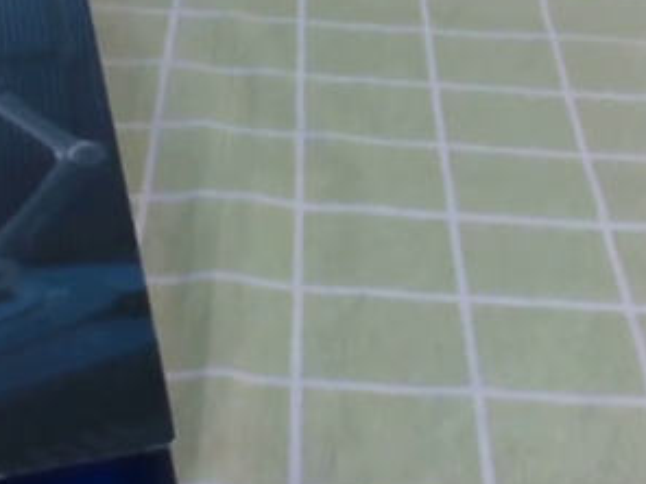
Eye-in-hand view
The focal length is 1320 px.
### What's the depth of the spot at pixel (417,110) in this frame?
About 47.5 cm

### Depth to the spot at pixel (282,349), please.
About 36.5 cm

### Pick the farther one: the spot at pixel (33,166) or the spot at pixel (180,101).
The spot at pixel (180,101)

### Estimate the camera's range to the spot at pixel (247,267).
About 39.2 cm

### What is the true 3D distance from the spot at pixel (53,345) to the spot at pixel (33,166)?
About 8.2 cm

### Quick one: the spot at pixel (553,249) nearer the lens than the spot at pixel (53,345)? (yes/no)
No

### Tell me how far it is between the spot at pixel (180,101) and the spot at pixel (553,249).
About 14.1 cm

